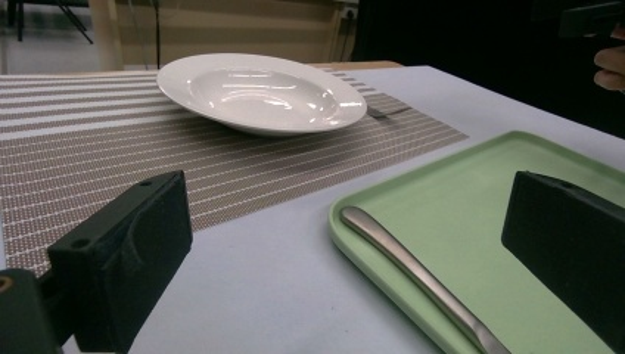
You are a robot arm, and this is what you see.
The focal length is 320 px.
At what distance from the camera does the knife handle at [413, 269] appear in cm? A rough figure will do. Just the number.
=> 19
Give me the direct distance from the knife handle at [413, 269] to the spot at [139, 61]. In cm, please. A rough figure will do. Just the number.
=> 154
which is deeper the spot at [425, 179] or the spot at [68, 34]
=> spot at [68, 34]
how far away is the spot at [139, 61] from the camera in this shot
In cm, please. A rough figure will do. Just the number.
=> 138
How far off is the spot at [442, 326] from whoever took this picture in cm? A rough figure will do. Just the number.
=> 17
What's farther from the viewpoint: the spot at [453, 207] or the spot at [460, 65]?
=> spot at [460, 65]
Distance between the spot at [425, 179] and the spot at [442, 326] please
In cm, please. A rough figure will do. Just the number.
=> 16
